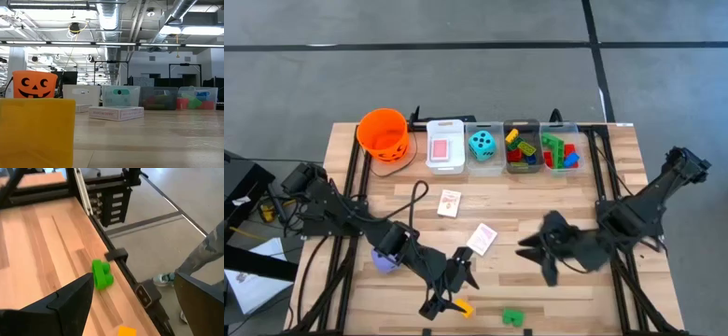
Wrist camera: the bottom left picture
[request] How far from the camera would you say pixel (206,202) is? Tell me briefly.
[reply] Close to 83.9 in.
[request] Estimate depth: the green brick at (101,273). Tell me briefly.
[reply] 13.1 in or so.
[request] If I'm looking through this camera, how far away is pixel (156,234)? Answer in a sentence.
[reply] That's 64.3 in.
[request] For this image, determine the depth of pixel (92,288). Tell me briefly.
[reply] Maybe 3.9 in.
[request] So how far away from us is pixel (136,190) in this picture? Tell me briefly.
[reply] Somewhere near 84.3 in.
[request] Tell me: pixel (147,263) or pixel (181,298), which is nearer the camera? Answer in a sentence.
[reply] Pixel (181,298) is in front.
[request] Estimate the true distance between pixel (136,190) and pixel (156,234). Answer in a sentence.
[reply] I get 34.0 in.
